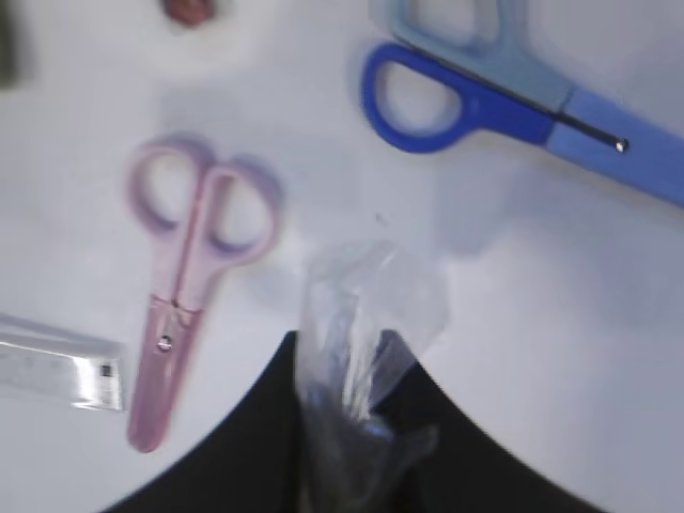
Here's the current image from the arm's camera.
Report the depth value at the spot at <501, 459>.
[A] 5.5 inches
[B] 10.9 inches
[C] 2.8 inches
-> [C]
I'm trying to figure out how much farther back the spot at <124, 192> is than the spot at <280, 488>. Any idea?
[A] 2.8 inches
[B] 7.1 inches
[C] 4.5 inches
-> [C]
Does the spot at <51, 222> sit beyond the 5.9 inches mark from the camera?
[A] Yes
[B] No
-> [A]
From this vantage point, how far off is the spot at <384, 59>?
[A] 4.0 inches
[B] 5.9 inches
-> [B]
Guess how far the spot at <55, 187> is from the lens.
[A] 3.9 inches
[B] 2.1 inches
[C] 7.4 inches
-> [C]
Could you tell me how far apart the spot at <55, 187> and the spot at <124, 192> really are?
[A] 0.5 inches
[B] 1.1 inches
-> [B]
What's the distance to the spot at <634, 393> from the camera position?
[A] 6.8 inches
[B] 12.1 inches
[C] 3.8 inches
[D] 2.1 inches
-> [A]
